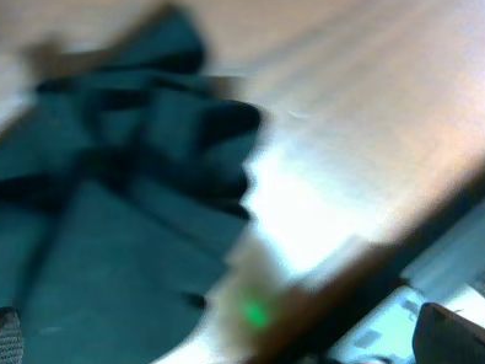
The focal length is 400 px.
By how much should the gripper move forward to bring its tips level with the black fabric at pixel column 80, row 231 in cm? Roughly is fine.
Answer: Looks like 9 centimeters.
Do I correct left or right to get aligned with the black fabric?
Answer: Left, as far as I can tell.
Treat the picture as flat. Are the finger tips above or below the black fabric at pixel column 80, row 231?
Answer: The finger tips appear below the black fabric at pixel column 80, row 231 in the picture.
